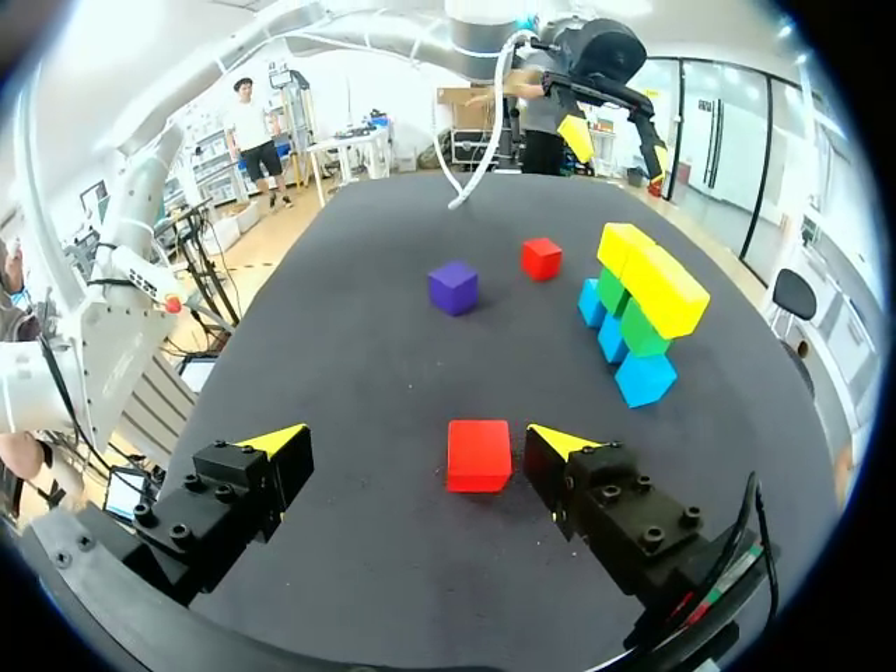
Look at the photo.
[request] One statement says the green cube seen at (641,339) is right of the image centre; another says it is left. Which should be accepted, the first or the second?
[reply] the first
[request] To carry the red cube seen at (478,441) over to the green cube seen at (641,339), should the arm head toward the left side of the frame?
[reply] no
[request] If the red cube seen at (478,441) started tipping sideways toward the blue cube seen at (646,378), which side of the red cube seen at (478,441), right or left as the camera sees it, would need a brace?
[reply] right
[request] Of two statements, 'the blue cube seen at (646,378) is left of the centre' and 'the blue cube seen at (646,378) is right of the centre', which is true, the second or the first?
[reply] the second
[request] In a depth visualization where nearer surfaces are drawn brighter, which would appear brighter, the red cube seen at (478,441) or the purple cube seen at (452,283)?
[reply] the red cube
